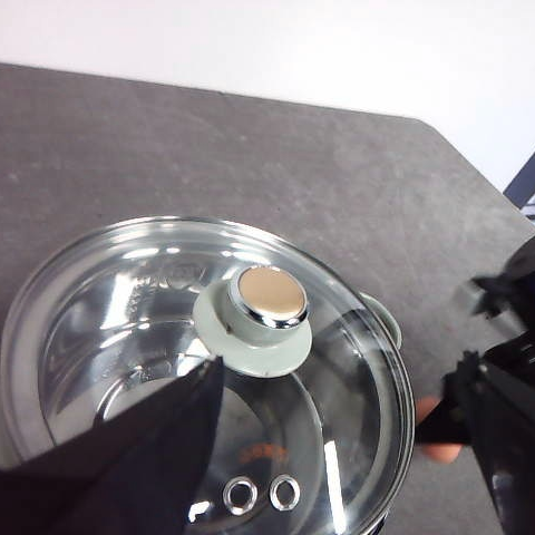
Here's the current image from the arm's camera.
Check the distance from my fingertips to the lid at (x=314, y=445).
[A] 57 cm
[B] 12 cm
[C] 26 cm
[D] 121 cm

C

